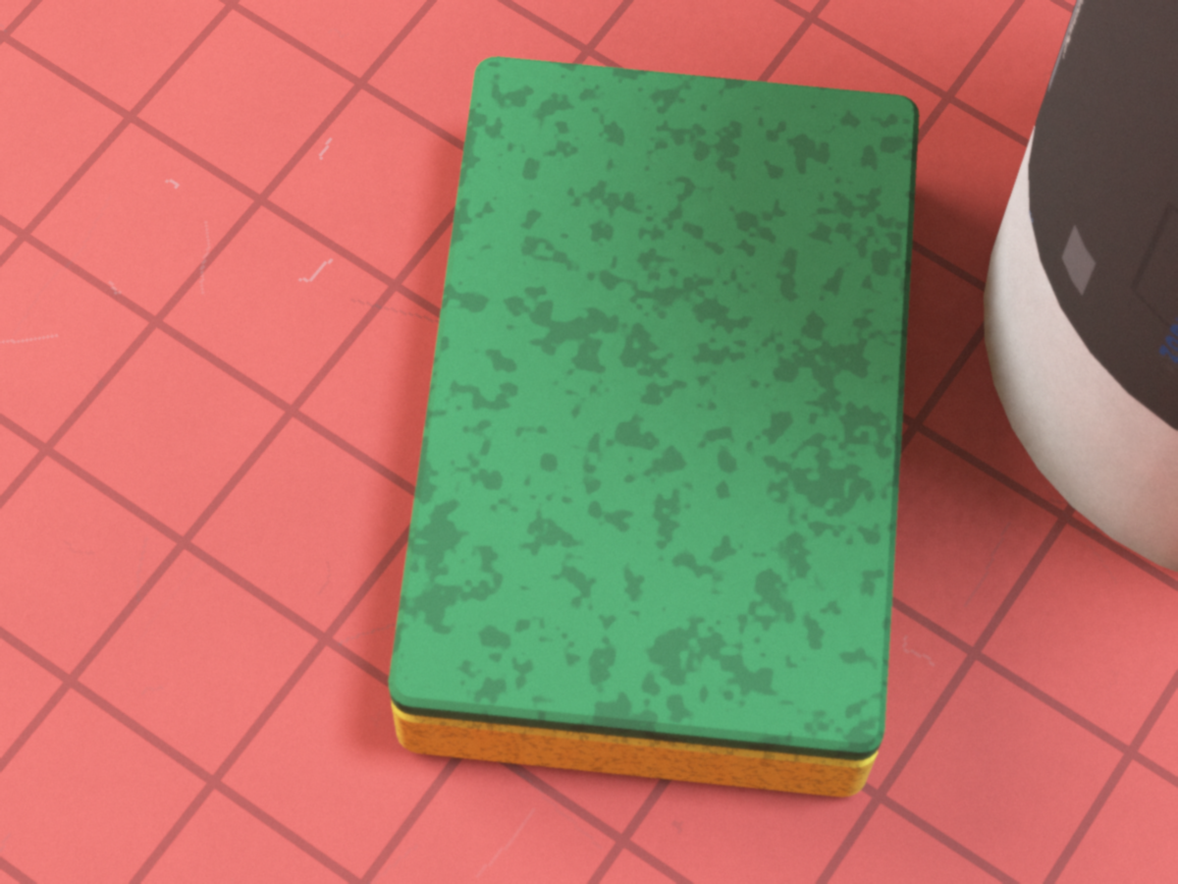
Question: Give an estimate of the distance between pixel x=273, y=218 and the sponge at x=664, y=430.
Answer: around 8.0 centimeters

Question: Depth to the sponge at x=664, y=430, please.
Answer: around 35.9 centimeters

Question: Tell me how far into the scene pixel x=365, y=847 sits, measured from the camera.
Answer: around 35.8 centimeters

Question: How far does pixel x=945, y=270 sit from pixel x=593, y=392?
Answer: around 6.9 centimeters

